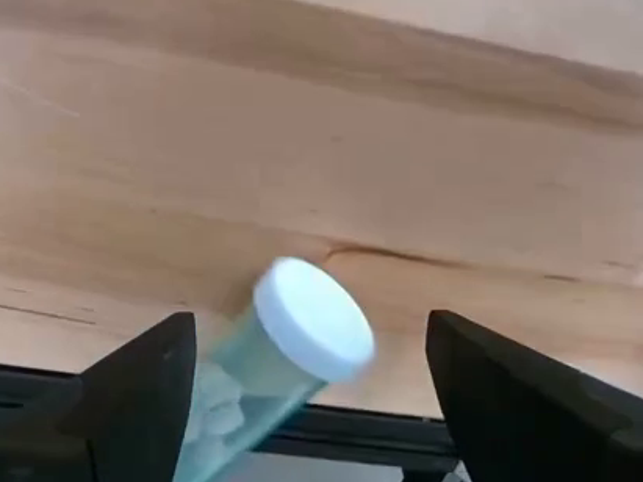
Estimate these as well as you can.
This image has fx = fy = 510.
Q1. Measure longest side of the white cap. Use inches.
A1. 1.1

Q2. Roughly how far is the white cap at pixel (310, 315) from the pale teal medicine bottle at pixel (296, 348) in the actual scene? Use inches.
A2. 0.3

